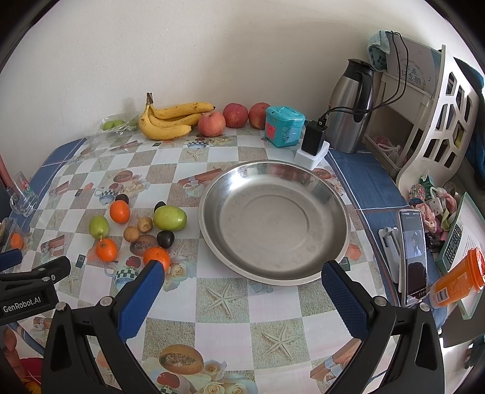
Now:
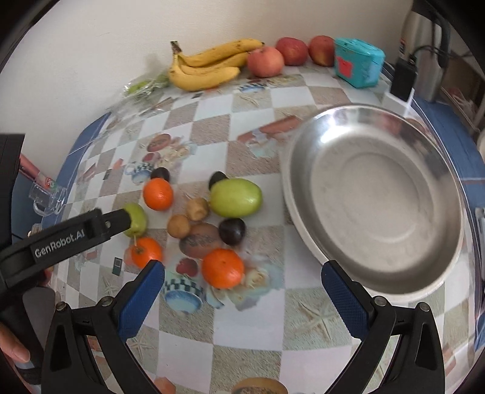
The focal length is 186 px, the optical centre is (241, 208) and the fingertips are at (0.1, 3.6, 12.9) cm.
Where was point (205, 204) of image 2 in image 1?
[150, 221]
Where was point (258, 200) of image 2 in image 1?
[183, 220]
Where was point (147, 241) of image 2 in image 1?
[108, 242]
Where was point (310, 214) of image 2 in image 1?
[216, 231]
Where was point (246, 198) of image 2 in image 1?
[176, 218]
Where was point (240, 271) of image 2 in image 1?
[167, 265]
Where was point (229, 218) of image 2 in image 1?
[164, 230]
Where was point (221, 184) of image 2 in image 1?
[161, 208]
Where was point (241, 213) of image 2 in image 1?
[172, 227]
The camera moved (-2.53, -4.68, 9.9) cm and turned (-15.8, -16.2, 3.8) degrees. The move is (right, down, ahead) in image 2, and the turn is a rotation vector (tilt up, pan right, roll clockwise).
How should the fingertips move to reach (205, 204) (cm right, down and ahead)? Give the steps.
Same point in image 1: (150, 221)
Lens distortion: too large to triangulate
Depth by eye: about 19.5 cm
Right of the camera = (x - centre x) * depth / focal length = (205 - 241) * 19.5 / 186 = -3.8 cm
Down from the camera = (y - centre y) * depth / focal length = (204 - 208) * 19.5 / 186 = -0.4 cm
Offset = (right, down, depth) - fingertips = (-3.8, -0.4, 19.5) - (0.1, 3.6, 12.9) = (-3.9, -4.0, 6.6) cm
Between the fingers? no
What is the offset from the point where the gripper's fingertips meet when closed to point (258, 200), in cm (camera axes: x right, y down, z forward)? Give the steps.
Same point in image 1: (183, 220)
Lens distortion: small
With the camera's turn undone = (183, 220) rotated by (15.8, 16.2, -3.8) degrees = (236, 170)
Parallax in y = 170 - 200 = -30 px
Pixels from centre = 170 - 208 = -38 px
Depth = (focal length * move down - pixels from centre * move ahead) / parallax = (186 * (-4.68) - (-38) * 9.9) / (-30) = (-870.48 - (-376.2)) / (-30) = -494.28 / (-30) = 16.5 cm
Right of the camera = (x - centre x) * depth / focal length = (258 - 241) * 16.5 / 186 = 1.5 cm
Down from the camera = (y - centre y) * depth / focal length = (200 - 208) * 16.5 / 186 = -0.7 cm
Offset = (right, down, depth) - fingertips = (1.5, -0.7, 16.5) - (0.1, 3.6, 12.9) = (1.4, -4.3, 3.6) cm
Between the fingers? no
